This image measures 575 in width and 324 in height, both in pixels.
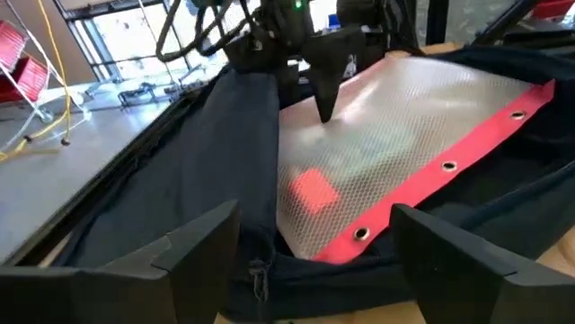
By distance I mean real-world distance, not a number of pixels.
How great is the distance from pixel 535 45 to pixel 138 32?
3.308 m

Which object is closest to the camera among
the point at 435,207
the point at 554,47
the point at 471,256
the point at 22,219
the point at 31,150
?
the point at 471,256

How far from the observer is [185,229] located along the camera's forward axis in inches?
3.09

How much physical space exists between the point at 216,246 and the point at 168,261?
0.018 meters

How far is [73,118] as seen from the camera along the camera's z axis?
2884 millimetres

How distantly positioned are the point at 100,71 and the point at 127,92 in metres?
0.543

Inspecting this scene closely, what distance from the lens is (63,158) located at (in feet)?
7.167

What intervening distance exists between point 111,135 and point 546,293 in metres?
2.825

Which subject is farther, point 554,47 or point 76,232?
point 554,47

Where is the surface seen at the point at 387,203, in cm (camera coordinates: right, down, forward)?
(8.2, 3.3, 24.6)

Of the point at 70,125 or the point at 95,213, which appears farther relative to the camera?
the point at 70,125

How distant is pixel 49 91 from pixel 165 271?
13.193ft

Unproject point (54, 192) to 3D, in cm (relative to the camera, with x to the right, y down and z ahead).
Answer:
(-149.6, 17.3, 182.5)

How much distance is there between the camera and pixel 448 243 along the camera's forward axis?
0.239 feet

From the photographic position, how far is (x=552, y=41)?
47.9 centimetres

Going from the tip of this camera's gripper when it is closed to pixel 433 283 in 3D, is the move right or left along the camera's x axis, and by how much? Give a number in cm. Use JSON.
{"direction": "right", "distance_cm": 3.0}

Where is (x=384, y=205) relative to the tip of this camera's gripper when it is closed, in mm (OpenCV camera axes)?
(69, 15, 135)

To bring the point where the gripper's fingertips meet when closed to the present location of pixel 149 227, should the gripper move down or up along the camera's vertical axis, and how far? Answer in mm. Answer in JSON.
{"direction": "down", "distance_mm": 48}

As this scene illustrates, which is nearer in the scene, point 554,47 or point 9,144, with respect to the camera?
point 554,47

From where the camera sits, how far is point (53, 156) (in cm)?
225.6

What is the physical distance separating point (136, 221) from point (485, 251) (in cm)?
33.8

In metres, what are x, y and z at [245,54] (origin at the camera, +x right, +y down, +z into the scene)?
(-0.049, -0.121, 0.320)

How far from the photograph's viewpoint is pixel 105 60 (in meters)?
3.132

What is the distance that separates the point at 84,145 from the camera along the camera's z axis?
2.322 metres

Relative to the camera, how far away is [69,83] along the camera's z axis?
3245mm

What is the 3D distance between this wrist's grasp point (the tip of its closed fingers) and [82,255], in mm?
299

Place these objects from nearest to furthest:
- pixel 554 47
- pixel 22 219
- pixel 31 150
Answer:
pixel 554 47
pixel 22 219
pixel 31 150
